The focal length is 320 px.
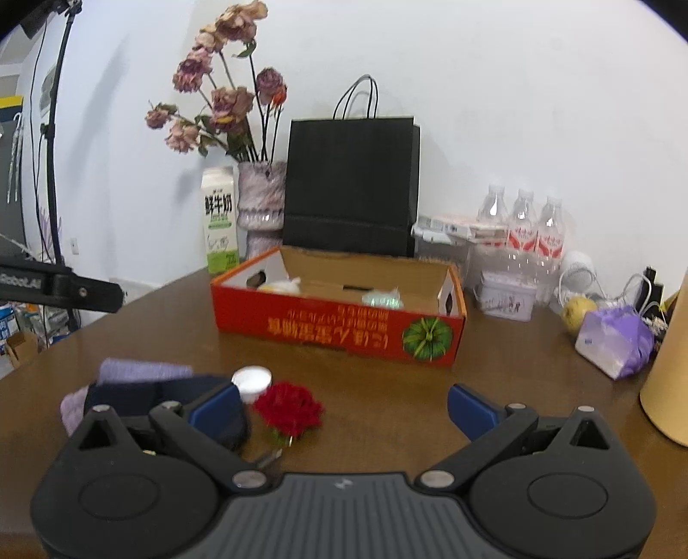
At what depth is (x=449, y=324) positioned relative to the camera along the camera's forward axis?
13.39 inches

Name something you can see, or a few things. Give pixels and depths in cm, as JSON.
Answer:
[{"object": "purple packet", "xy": [615, 342], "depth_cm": 32.8}, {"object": "yellow fruit", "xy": [578, 312], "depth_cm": 41.8}, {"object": "lilac cloth", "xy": [142, 371], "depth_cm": 24.5}, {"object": "small white cup", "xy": [253, 381], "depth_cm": 30.4}, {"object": "dark navy cloth", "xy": [142, 394], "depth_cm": 21.5}, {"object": "open red cardboard box", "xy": [340, 323], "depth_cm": 37.2}]

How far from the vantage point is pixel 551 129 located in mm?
460

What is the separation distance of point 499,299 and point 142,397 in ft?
1.718

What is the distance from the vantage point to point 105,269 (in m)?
1.102

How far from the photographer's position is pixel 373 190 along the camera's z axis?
53.4cm

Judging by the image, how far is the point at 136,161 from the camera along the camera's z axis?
0.831 m

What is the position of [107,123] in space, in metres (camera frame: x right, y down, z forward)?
(-0.926, -0.730, 0.820)

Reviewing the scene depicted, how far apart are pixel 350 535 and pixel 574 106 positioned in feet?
2.441

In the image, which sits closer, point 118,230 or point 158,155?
point 158,155

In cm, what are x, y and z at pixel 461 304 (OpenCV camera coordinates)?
(13.9, -0.7, 36.5)

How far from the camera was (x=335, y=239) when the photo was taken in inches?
23.36

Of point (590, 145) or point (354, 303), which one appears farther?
point (590, 145)

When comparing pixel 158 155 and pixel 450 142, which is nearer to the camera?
pixel 450 142

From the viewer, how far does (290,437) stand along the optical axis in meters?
0.255

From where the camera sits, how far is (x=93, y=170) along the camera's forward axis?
0.930m

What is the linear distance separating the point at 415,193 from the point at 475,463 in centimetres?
56.1

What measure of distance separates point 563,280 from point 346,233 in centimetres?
43.1
